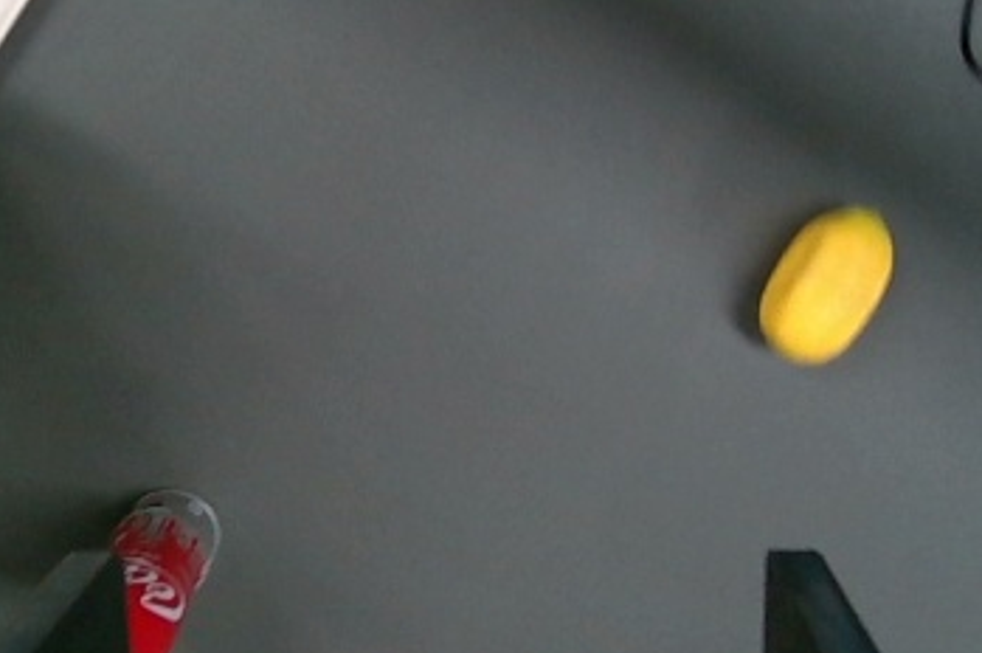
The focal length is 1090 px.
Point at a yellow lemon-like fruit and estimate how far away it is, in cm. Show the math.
Pixel: (823, 291)
Edges: (782, 353), (876, 213)
Apparent size = sqrt((876 - 782)**2 + (353 - 213)**2) = 169 px
Real size ~ 8.9 cm
Distance from the camera = focal length * real size / apparent size = 1090 * 8.9 / 169 = 57.4 cm
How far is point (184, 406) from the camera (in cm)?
58.8
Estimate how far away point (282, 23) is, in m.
0.57
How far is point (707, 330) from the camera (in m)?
0.60
